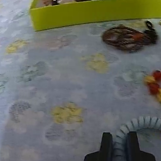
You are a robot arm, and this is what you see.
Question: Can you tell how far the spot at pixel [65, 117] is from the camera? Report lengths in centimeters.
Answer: 14.7 centimeters

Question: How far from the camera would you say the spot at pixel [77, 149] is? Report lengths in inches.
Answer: 5.0 inches

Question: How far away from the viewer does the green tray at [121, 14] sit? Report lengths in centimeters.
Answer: 23.0 centimeters

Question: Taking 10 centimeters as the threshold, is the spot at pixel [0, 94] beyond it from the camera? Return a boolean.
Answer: True

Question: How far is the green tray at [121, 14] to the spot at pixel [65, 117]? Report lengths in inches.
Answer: 6.1 inches

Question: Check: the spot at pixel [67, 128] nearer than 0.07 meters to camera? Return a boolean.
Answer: False

